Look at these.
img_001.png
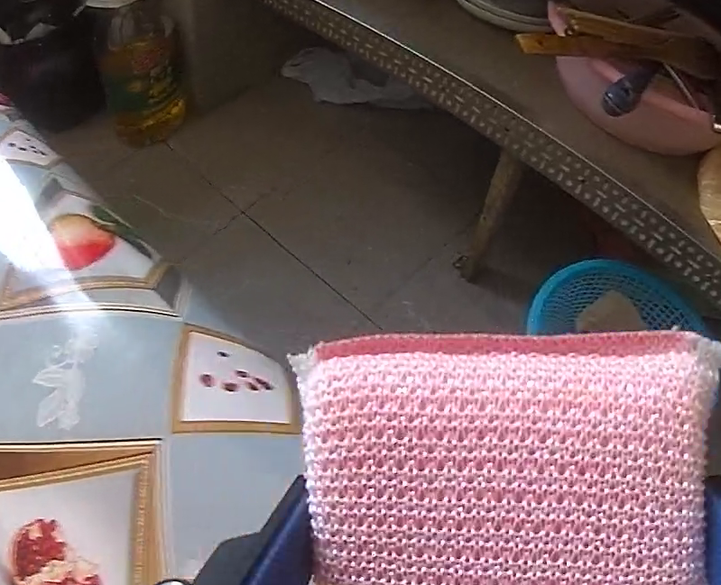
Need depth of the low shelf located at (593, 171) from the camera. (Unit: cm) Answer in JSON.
{"result_cm": 53.0}

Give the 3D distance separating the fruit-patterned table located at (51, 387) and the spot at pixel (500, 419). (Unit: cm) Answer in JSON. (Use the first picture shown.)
{"result_cm": 26.1}

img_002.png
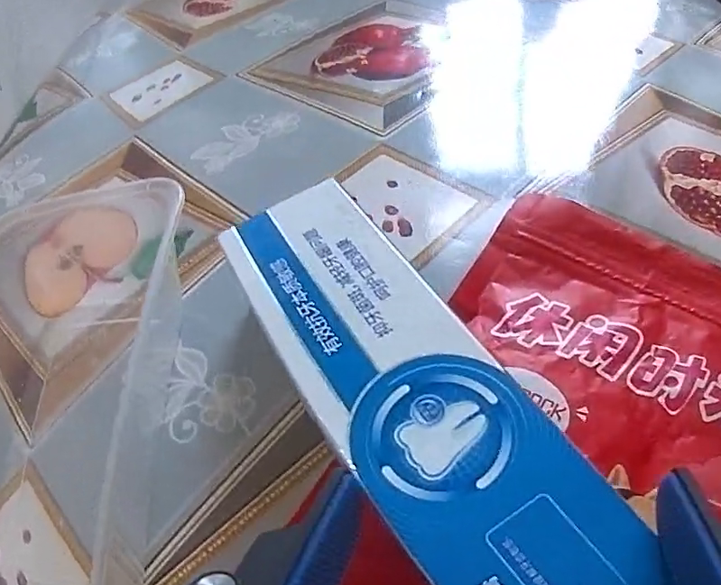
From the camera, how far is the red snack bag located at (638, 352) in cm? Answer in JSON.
{"result_cm": 16.3}

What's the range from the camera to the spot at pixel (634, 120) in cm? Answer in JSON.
{"result_cm": 24.6}

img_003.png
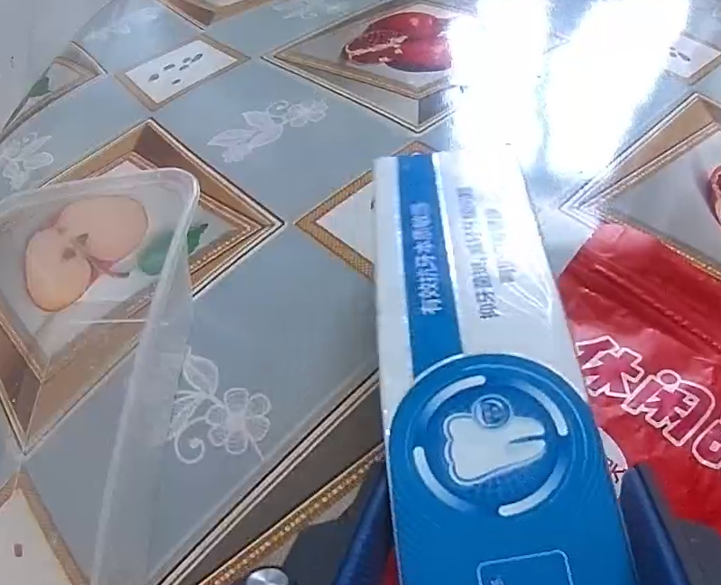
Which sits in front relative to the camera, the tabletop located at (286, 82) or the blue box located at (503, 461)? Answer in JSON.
{"result": "blue box"}

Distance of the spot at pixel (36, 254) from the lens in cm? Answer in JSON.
{"result_cm": 22.9}

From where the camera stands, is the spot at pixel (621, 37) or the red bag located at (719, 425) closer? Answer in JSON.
{"result": "red bag located at (719, 425)"}

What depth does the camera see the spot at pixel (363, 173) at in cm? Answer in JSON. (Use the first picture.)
{"result_cm": 97.8}

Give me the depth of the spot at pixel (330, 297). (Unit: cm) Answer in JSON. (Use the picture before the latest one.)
{"result_cm": 15.0}

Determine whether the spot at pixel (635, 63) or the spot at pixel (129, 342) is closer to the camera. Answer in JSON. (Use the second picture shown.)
{"result": "spot at pixel (129, 342)"}

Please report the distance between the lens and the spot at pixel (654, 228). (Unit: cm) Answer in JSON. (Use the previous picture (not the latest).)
{"result_cm": 20.1}

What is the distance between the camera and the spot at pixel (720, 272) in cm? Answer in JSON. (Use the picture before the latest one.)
{"result_cm": 17.8}

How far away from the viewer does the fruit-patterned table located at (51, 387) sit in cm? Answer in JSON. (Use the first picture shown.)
{"result_cm": 26.7}

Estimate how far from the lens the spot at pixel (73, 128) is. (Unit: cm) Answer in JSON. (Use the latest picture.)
{"result_cm": 28.6}

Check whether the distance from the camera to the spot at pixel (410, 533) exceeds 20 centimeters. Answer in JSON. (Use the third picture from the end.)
{"result": false}

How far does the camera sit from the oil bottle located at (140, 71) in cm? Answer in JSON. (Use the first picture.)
{"result_cm": 87.2}

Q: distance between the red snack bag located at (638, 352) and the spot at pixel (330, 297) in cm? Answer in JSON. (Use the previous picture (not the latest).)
{"result_cm": 10.0}

